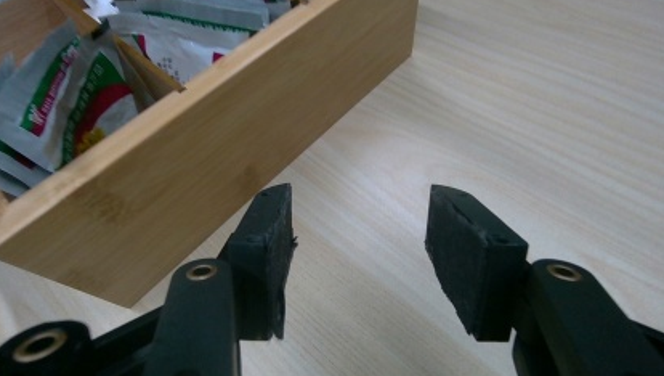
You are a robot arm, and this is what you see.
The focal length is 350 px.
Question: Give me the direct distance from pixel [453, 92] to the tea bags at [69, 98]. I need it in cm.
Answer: 20.6 cm

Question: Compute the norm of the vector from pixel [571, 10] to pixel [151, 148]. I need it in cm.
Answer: 29.8 cm

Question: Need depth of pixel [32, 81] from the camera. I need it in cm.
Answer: 13.4 cm

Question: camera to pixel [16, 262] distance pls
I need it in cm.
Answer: 11.2 cm

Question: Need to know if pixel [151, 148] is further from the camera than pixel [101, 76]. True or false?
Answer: false

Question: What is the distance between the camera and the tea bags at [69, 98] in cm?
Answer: 15.0 cm

